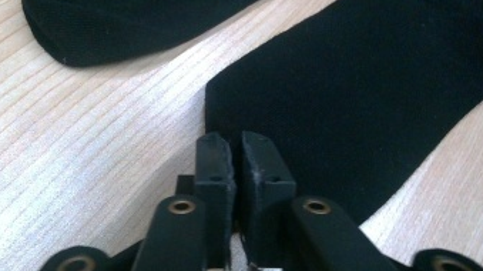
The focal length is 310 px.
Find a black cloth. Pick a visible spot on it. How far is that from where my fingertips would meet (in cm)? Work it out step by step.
Where the fingertips would meet: pixel (228, 169), depth ≈ 11.4 cm
Black cloth: pixel (356, 89), depth ≈ 12.3 cm
Forward = object depth - fingertip depth = 12.3 - 11.4 = 0.9 cm
Right of the fingertips ≈ 5.2 cm
Down from the fingertips ≈ -3.1 cm
Total distance = √(forward² + right² + down²) = √(0.9² + 5.2² + (-3.1)²) = 6.1 cm
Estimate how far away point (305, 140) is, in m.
0.108
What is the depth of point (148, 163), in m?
0.114
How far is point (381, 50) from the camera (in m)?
0.137
